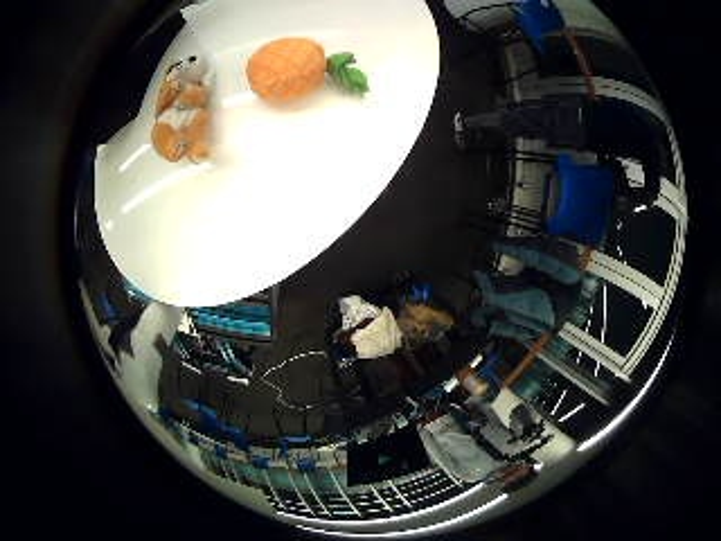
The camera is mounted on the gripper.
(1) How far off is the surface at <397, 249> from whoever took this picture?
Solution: 1.220 m
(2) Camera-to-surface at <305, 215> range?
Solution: 0.252 m
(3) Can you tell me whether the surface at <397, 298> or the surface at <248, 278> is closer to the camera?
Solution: the surface at <248, 278>
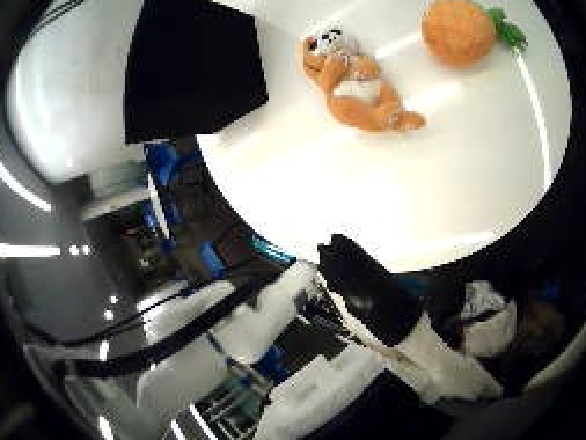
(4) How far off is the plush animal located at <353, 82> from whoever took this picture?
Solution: 0.175 m
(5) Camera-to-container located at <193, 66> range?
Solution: 0.201 m
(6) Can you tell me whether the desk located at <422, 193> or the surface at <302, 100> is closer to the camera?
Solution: the desk located at <422, 193>
